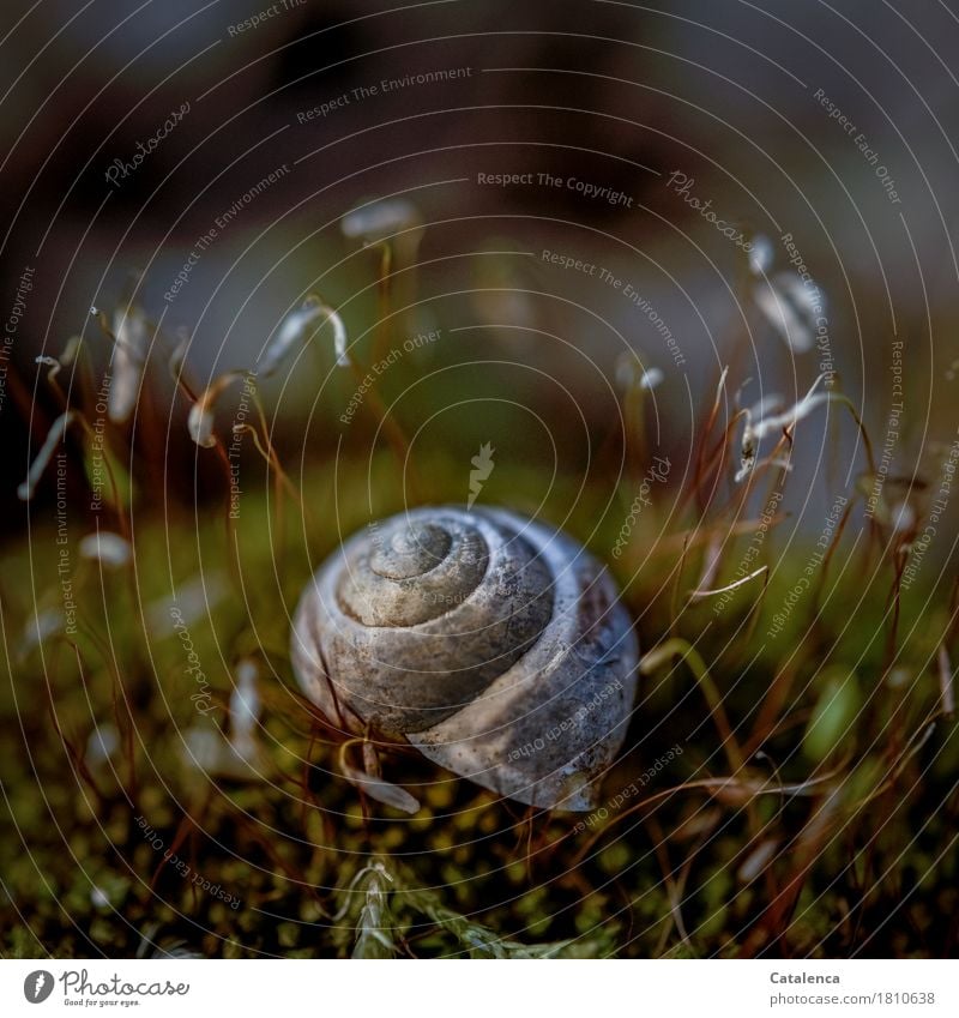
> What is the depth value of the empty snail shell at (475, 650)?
Close to 6cm.
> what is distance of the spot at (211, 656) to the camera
Roughly 7cm from the viewpoint.
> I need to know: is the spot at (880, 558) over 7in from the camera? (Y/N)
N
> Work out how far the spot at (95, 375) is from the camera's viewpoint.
The camera is 7cm from the spot at (95, 375).
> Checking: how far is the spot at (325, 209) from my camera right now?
Maybe 7cm.
